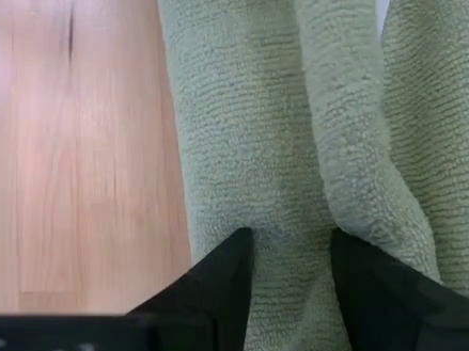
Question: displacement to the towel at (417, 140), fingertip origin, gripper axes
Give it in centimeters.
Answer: 3.4 cm right / 3.5 cm up / 0.4 cm forward.

